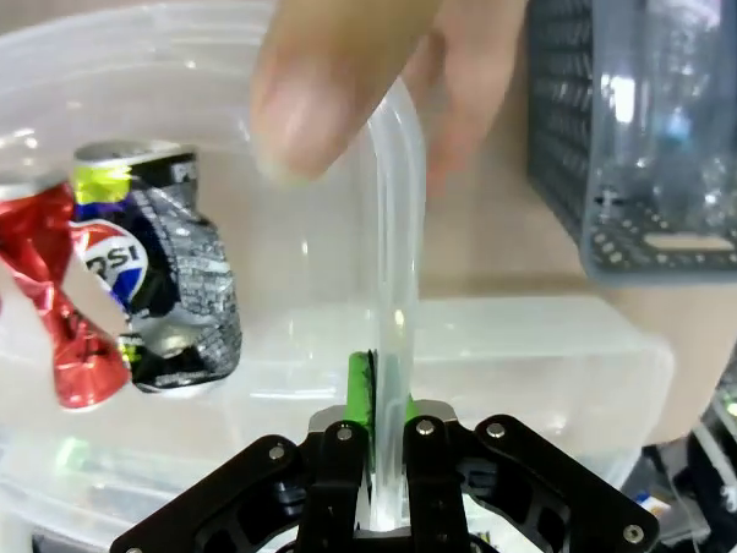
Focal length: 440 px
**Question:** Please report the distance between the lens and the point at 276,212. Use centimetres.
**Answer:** Depth: 32.2cm.

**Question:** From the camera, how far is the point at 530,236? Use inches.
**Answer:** Estimated at 13.0in.

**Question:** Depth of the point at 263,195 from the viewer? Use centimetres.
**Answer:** 31.5cm or so.

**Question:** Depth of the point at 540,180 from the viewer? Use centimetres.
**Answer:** The point at 540,180 sits about 28.1cm away.

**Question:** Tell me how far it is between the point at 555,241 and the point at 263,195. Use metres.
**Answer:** The distance is about 0.226m.

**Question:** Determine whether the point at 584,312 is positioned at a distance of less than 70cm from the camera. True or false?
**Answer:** true

